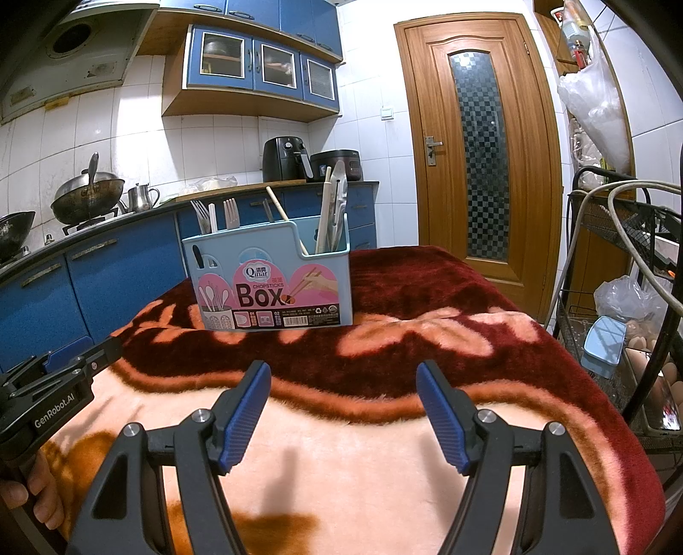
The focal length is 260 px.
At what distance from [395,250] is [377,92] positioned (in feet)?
4.652

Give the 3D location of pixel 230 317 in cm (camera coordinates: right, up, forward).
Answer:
(-12.8, -2.5, 28.0)

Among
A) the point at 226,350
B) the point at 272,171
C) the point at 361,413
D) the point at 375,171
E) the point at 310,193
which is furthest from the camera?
the point at 375,171

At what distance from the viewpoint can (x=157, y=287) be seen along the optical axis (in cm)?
64.8

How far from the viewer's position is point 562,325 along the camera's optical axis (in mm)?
371

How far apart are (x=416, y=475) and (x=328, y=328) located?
0.179 metres

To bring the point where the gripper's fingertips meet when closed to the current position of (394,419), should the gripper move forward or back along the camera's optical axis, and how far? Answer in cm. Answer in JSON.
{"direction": "forward", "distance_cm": 2.0}

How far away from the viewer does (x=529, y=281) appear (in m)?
1.210

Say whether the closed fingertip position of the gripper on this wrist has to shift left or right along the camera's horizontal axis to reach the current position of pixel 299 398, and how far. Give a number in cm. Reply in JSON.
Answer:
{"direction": "left", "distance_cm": 3.1}

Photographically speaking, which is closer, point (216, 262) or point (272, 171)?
point (216, 262)

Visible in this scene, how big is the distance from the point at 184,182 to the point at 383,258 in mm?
1154

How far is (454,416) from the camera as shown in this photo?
0.073m

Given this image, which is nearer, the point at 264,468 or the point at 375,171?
the point at 264,468

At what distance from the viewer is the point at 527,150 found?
95.8cm

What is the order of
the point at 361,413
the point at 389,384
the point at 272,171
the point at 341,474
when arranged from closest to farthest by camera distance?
the point at 341,474
the point at 361,413
the point at 389,384
the point at 272,171

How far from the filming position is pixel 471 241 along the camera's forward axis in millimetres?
1361

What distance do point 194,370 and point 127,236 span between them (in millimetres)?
618

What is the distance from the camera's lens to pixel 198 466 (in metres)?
0.049

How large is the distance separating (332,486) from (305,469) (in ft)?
0.063

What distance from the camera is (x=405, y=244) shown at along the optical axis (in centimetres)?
160.8

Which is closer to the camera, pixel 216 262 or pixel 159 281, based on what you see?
pixel 216 262

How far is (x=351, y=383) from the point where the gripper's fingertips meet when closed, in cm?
6.4

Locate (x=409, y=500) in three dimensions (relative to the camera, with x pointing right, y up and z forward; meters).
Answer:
(0.033, -0.100, 0.096)

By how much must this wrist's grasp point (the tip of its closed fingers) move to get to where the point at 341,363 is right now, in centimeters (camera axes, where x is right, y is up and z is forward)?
(-0.1, -1.9, 8.1)

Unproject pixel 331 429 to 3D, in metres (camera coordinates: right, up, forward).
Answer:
(-0.006, -0.082, 0.147)

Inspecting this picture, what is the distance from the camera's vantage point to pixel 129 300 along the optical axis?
0.574 meters

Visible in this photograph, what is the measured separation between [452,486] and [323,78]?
190.7 cm
